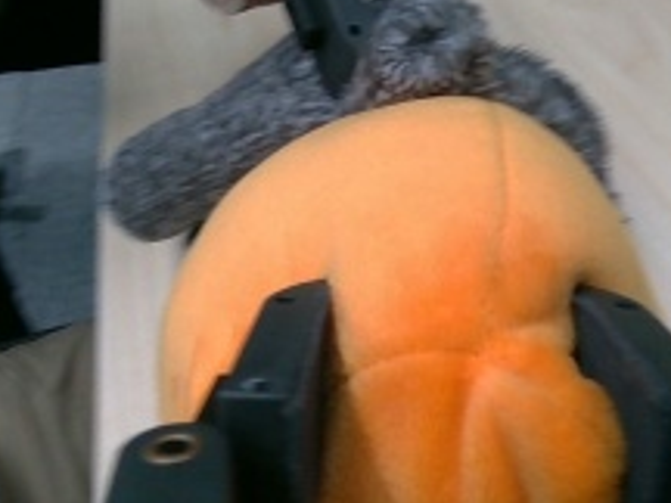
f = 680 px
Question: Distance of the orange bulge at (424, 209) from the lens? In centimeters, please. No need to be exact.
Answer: About 10 centimeters.

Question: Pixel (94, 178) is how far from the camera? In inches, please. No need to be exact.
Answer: About 54 inches.

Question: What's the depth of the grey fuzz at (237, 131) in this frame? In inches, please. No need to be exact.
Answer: About 7 inches.

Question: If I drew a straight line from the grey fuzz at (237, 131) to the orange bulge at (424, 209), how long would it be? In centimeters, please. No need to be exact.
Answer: About 10 centimeters.

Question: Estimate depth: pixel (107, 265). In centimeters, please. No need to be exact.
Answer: About 28 centimeters.

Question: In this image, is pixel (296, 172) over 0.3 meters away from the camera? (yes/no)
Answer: No.

